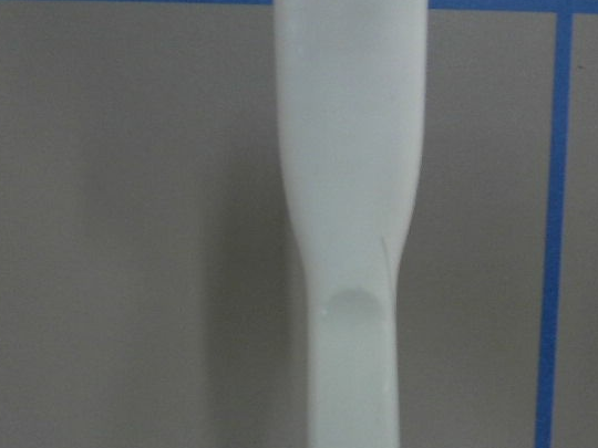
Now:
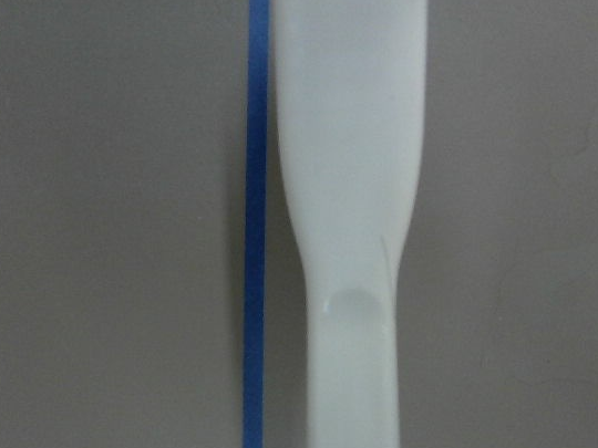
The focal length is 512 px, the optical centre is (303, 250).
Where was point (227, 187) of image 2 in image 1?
[531, 253]
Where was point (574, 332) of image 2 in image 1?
out of view
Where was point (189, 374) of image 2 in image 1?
[494, 405]
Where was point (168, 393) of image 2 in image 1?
[476, 420]
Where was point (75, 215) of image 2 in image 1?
[408, 272]
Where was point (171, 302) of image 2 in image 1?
[481, 346]
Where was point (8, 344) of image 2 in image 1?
hidden
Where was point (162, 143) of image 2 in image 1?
[479, 216]
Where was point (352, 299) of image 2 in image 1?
moved
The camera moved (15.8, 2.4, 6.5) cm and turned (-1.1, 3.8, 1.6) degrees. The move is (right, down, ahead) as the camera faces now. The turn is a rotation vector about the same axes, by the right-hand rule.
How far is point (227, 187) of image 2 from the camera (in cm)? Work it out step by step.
Match in image 1: (531, 253)
Lens distortion: small
Corrected for the turn = (531, 253) rotated by (1.1, -3.8, -1.6) degrees = (491, 237)
Parallax in x = 491 - 227 = 264 px
Pixels from centre = 491 - 303 = 188 px
Depth = (focal length × move right - pixels from centre × move ahead) / parallax = (512 × 15.8 - 188 × 6.5) / 264 = (8089.6 - 1222) / 264 = 6867.6 / 264 = 26.0 cm
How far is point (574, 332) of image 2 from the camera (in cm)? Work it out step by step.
Match in image 1: out of view, so can't triangulate
Estimated depth ≈ 27.3 cm
